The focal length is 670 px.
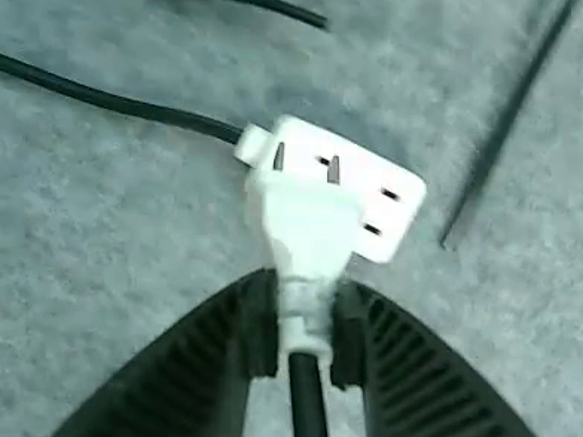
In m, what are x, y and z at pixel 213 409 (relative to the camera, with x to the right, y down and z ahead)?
(-0.011, 0.027, 0.097)

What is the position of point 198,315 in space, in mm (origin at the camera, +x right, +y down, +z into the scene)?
(-15, 16, 115)

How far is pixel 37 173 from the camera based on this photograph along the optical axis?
21.7cm

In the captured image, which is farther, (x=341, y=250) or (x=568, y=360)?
(x=568, y=360)

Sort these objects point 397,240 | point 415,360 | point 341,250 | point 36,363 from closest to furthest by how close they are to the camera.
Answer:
point 415,360 → point 341,250 → point 397,240 → point 36,363

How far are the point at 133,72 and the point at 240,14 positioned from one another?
3.8cm

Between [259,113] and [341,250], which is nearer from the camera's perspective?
[341,250]

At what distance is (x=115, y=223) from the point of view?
21.9cm

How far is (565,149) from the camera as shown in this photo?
216 millimetres

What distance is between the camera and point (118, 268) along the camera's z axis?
22.1 cm

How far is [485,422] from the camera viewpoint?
0.294 feet

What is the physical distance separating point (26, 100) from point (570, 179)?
0.579 feet

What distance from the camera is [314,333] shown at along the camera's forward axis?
12.2 cm

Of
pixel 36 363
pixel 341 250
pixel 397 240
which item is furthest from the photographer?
pixel 36 363

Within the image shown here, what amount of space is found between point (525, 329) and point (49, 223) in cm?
15.8

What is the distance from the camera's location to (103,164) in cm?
21.7

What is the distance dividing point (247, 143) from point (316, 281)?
86 millimetres

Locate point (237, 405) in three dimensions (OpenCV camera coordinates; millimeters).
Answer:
(-8, 29, 108)

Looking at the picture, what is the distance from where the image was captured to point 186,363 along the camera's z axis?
10.4cm

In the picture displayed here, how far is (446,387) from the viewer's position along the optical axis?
97 mm

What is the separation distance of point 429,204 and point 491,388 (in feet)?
0.421

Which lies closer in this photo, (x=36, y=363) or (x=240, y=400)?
(x=240, y=400)

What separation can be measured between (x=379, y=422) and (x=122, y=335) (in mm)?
144
